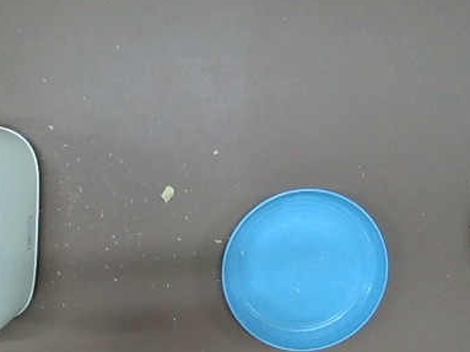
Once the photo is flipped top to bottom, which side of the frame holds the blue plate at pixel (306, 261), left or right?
Right.
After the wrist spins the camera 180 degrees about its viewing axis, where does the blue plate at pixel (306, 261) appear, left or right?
Left.
